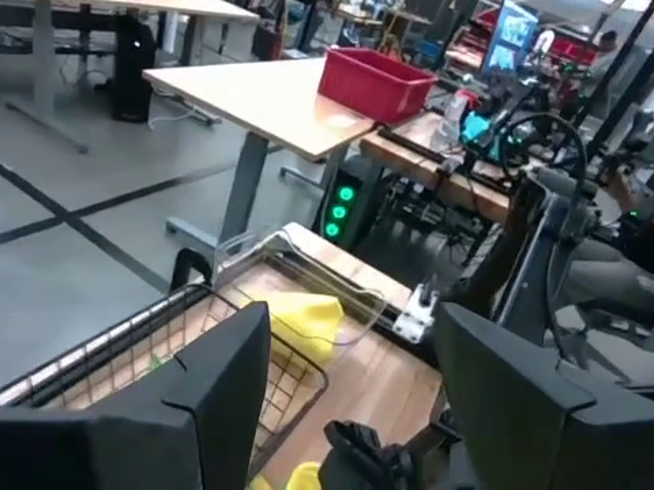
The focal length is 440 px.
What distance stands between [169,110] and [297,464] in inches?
140.60

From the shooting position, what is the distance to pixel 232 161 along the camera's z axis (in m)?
3.214

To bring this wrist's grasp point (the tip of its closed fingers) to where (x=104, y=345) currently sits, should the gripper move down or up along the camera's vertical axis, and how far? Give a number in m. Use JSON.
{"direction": "down", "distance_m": 0.116}

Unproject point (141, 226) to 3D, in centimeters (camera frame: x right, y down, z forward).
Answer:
(-95.6, -9.4, 223.9)

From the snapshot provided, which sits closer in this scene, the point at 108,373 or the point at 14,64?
the point at 108,373

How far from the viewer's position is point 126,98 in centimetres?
319.8

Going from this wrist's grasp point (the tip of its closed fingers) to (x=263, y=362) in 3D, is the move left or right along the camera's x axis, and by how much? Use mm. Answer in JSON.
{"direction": "left", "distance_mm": 22}

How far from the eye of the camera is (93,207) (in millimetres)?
2259

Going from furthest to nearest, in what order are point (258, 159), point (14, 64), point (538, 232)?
point (14, 64)
point (258, 159)
point (538, 232)

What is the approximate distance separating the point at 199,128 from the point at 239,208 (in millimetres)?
1942

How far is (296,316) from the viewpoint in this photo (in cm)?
63.5

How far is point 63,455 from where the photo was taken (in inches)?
1.31

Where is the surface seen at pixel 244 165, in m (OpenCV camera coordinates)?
(-0.337, -0.324, 1.794)

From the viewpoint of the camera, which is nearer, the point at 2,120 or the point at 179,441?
the point at 179,441

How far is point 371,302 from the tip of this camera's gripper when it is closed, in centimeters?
74.2

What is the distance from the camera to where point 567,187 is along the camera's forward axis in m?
0.492

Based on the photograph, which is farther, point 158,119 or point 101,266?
point 158,119

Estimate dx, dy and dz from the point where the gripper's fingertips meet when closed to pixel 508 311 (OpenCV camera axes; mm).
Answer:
(153, 39, 283)

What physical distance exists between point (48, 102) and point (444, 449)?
3.155 metres

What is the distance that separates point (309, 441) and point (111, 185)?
2312 millimetres

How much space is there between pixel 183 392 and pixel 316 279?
79.8cm

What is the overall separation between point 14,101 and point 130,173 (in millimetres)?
1041

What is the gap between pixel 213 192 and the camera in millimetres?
2753

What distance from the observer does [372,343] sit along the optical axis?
0.777 metres

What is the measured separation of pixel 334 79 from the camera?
2.092m

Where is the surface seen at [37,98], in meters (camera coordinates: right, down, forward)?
(-1.802, -0.911, 2.686)

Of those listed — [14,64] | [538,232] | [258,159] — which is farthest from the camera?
[14,64]
